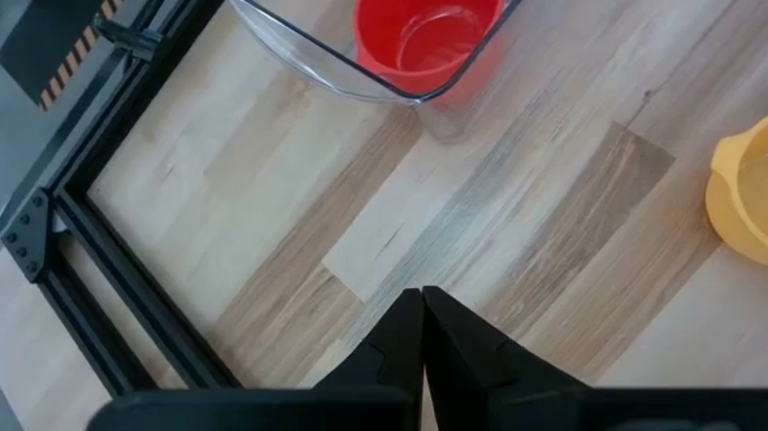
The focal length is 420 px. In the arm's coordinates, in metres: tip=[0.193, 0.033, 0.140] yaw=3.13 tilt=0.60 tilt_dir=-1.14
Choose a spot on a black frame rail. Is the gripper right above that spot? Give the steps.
Black frame rail: at (125, 266)
Going straight down, the gripper lands at: (472, 309)
Gap right in the image ≈ -0.266 m
Gap up in the image ≈ 0.035 m
Image right, in the arm's axes = (cos(yaw), sin(yaw)) = (cos(3.13), sin(3.13)) = (-1.000, 0.012)
Image up, in the arm's axes = (-sin(yaw), cos(yaw)) = (-0.012, -1.000)
Move = gap right · image right + gap up · image up = -0.266 · (-1.000, 0.012) + 0.035 · (-0.012, -1.000) = (0.266, -0.038) m
New position = tip + move = (0.193, 0.033) + (0.266, -0.038) = (0.459, -0.005) m
Length of the move = √(0.266² + (-0.038)²) = 0.269 m
Lined up (within 0.02 m)? 0.269 ≥ 0.02, so no
